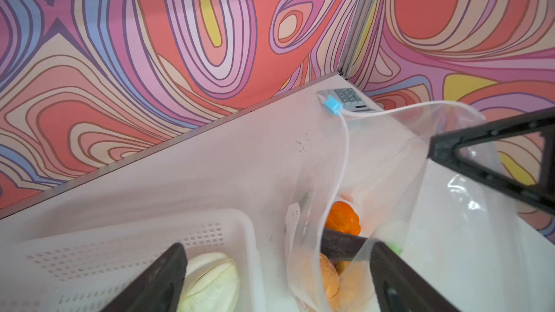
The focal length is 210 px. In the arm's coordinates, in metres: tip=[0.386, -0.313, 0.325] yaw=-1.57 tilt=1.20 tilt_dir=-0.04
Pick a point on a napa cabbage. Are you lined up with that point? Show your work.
Napa cabbage: at (210, 289)
Where the gripper would land, going straight down: (261, 306)
Gap right in the image ~ -0.066 m
Gap up in the image ~ 0.019 m
Image right, in the arm's axes = (cos(yaw), sin(yaw)) = (cos(-1.57), sin(-1.57)) = (0.001, -1.000)
Image up, in the arm's axes = (-sin(yaw), cos(yaw)) = (1.000, 0.001)
Move = gap right * image right + gap up * image up = -0.066 * (0.001, -1.000) + 0.019 * (1.000, 0.001) = (0.019, 0.066) m
Goal = tip + move = (0.386, -0.313) + (0.019, 0.066) = (0.405, -0.247) m
Distance to move = sqrt(0.019**2 + 0.066**2) = 0.069 m
Lined up (within 0.02 m)? 0.069 >= 0.02, so no
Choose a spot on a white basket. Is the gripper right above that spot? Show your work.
White basket: at (141, 244)
Where the gripper would land, going straight down: (261, 306)
Gap right in the image ~ -0.181 m
Gap up in the image ~ 0.073 m
Image right, in the arm's axes = (cos(yaw), sin(yaw)) = (cos(-1.57), sin(-1.57)) = (0.001, -1.000)
Image up, in the arm's axes = (-sin(yaw), cos(yaw)) = (1.000, 0.001)
Move = gap right * image right + gap up * image up = -0.181 * (0.001, -1.000) + 0.073 * (1.000, 0.001) = (0.073, 0.181) m
Goal = tip + move = (0.386, -0.313) + (0.073, 0.181) = (0.459, -0.132) m
Distance to move = sqrt(0.073**2 + 0.181**2) = 0.195 m
Lined up (within 0.02 m)? 0.195 >= 0.02, so no
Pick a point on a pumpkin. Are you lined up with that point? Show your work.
Pumpkin: at (343, 217)
Where the gripper would land, going straight down: (261, 306)
Gap right in the image ~ 0.137 m
Gap up in the image ~ 0.117 m
Image right, in the arm's axes = (cos(yaw), sin(yaw)) = (cos(-1.57), sin(-1.57)) = (0.001, -1.000)
Image up, in the arm's axes = (-sin(yaw), cos(yaw)) = (1.000, 0.001)
Move = gap right * image right + gap up * image up = 0.137 * (0.001, -1.000) + 0.117 * (1.000, 0.001) = (0.117, -0.137) m
Goal = tip + move = (0.386, -0.313) + (0.117, -0.137) = (0.503, -0.450) m
Distance to move = sqrt(0.117**2 + (-0.137)**2) = 0.180 m
Lined up (within 0.02 m)? 0.180 >= 0.02, so no
